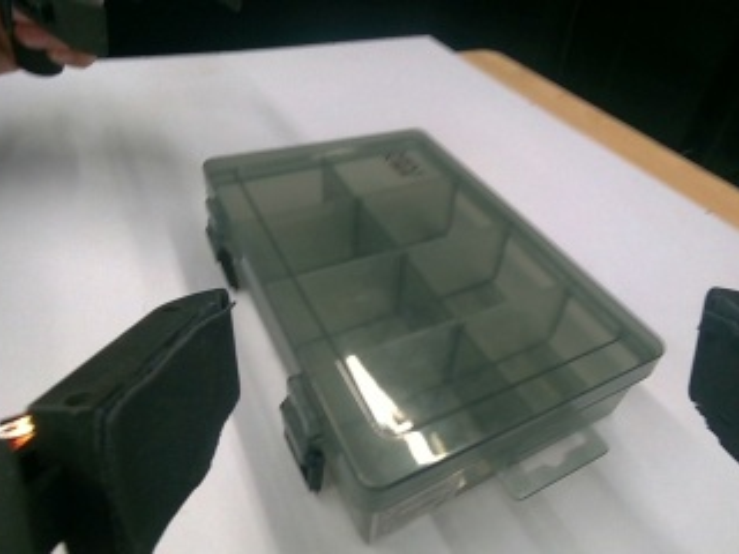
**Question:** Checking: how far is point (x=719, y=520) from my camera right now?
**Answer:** 184 mm

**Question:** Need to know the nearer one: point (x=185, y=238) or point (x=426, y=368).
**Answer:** point (x=426, y=368)

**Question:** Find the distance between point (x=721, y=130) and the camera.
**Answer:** 1287 mm

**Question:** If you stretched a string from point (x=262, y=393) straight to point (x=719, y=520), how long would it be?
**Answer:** 193 mm

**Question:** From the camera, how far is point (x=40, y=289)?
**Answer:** 264 mm

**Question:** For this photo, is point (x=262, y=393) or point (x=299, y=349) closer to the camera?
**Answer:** point (x=299, y=349)

